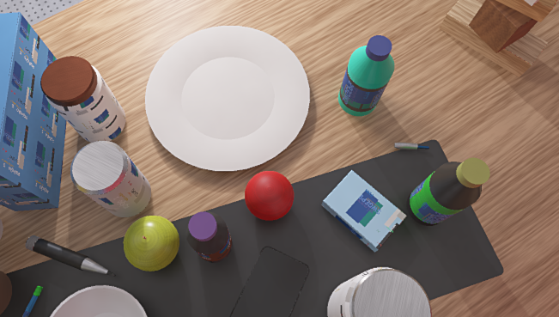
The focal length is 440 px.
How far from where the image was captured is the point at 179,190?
0.612 meters

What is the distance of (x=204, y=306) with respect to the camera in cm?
56.0

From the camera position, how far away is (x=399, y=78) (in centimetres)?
68.7

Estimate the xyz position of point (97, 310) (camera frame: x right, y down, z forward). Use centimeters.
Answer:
(-22.9, 19.1, 54.6)

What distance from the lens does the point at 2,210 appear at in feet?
1.948

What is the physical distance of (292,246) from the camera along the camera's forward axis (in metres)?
0.591

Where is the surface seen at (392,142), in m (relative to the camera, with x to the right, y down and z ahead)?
(0.165, -0.024, 0.649)

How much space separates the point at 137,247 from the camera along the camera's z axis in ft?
1.711

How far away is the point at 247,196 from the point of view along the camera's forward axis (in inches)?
22.14

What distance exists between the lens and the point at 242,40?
690mm

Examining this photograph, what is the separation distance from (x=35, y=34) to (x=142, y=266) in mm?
335

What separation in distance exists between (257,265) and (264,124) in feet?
0.669
